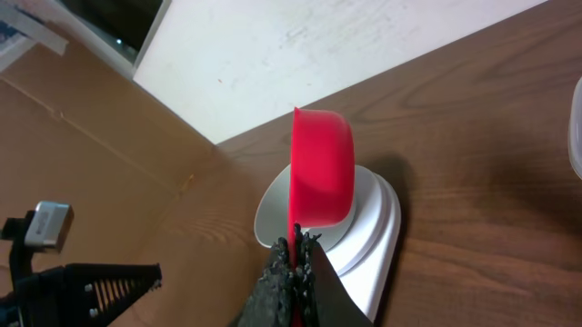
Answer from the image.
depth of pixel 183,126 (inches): 40.4
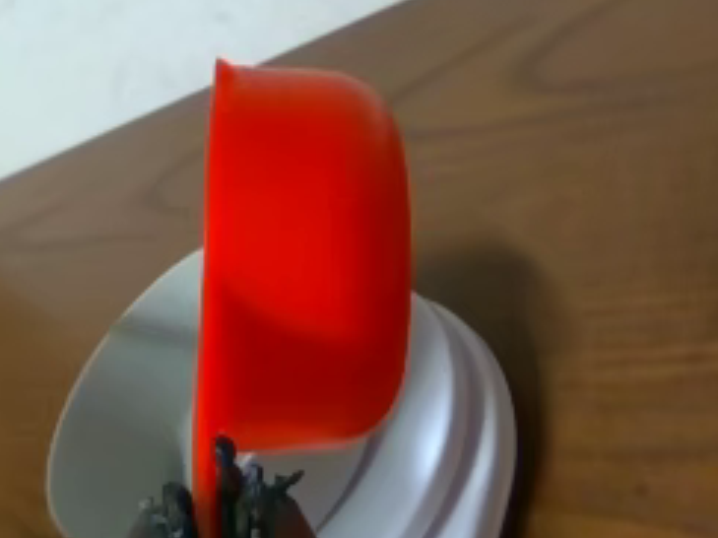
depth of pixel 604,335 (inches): 12.8
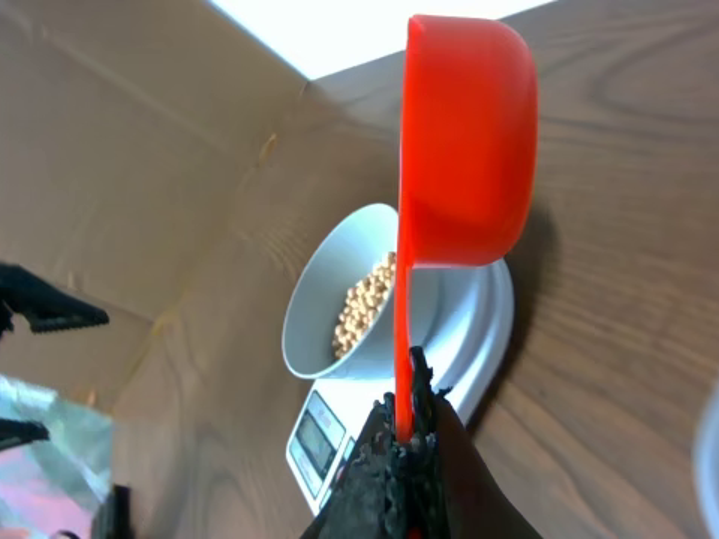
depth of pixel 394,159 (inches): 20.9
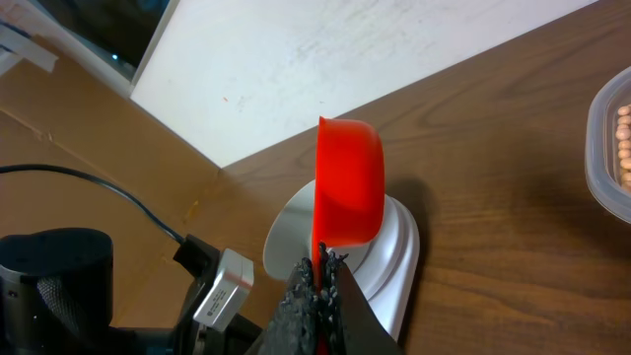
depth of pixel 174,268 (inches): 30.3
